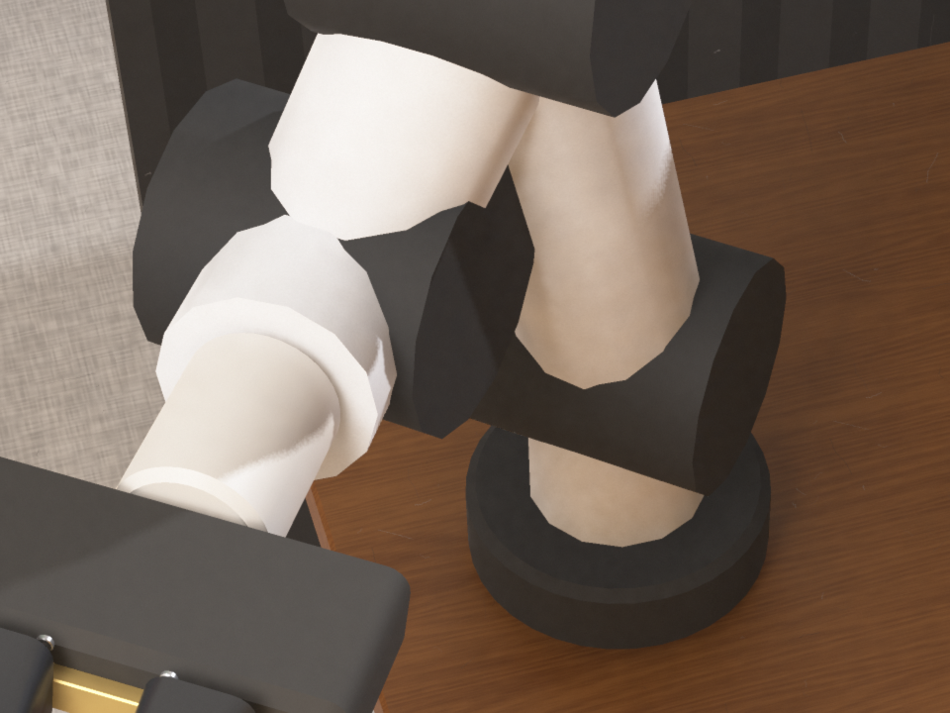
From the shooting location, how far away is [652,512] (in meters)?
1.06

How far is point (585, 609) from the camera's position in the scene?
3.495 ft

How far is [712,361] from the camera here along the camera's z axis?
38.80 inches

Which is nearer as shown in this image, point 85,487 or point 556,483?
point 85,487

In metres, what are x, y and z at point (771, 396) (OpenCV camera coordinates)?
(0.121, 0.016, 1.172)

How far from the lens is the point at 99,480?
2.06m

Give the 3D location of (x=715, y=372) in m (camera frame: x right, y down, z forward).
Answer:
(0.083, 0.006, 0.993)

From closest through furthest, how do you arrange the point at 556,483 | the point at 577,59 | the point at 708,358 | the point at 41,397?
the point at 577,59, the point at 708,358, the point at 556,483, the point at 41,397

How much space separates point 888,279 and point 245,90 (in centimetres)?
40.7

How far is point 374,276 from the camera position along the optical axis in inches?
33.33

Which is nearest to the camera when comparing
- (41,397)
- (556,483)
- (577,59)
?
(577,59)

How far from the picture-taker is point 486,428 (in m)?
1.17

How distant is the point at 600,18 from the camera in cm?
77.1

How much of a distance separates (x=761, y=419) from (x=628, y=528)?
11.9cm

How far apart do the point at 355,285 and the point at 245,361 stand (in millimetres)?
44

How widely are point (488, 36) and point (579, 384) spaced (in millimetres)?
241

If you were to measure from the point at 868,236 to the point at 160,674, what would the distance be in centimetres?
57.3

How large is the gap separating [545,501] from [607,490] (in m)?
0.03

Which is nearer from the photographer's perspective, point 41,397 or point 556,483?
point 556,483

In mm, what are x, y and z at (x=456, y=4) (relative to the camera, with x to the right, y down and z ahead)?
(-5, -96, 782)

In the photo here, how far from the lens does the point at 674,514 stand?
1072 mm

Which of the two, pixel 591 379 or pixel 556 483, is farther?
pixel 556 483

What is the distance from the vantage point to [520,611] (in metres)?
1.09
